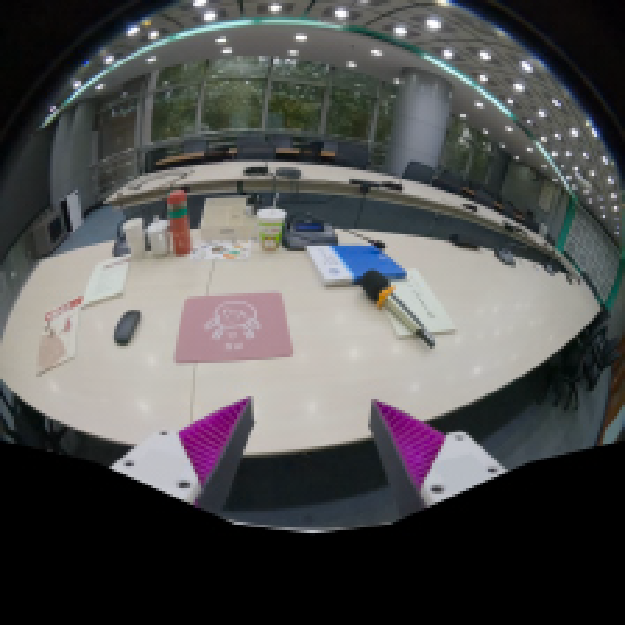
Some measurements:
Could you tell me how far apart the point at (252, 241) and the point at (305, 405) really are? approx. 0.638 meters
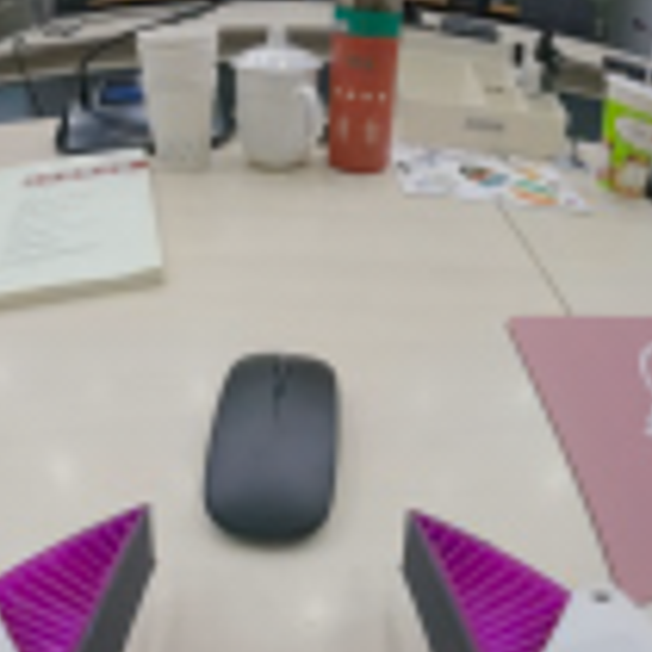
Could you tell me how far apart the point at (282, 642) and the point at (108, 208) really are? approx. 0.371 meters
